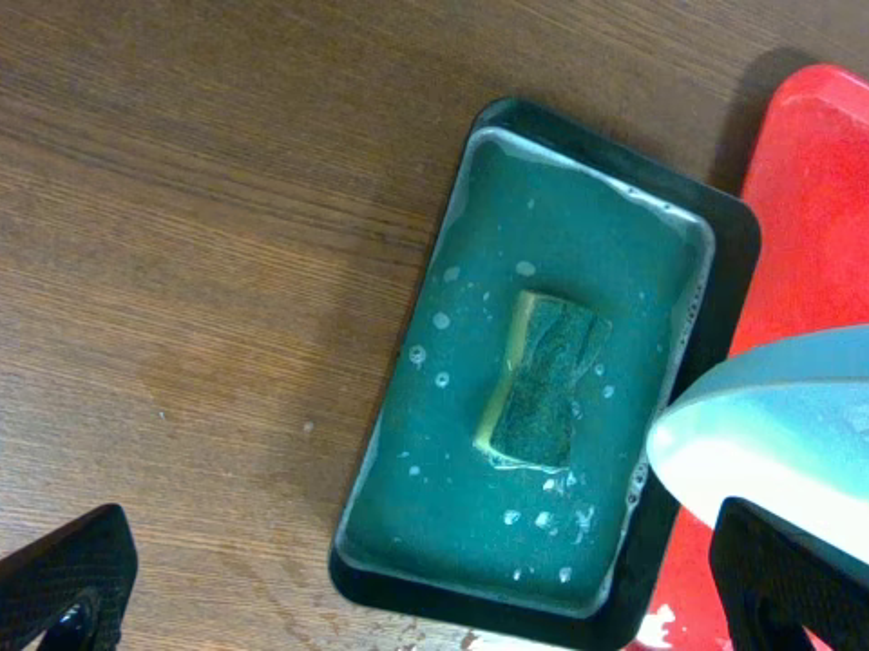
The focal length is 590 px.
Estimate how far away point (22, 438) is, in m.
0.288
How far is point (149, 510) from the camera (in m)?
0.304
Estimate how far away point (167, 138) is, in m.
0.299
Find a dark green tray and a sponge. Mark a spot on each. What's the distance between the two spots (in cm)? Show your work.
Dark green tray: pixel (632, 566), depth ≈ 35.3 cm
Sponge: pixel (560, 333), depth ≈ 33.3 cm
Offset in the image plane ≈ 15.0 cm
Depth offset = 35.3 - 33.3 = 2.0 cm
Straight-line distance = √(offset in the image plane² + depth offset²) = √(15.0² + 2.0²) = 15.1 cm
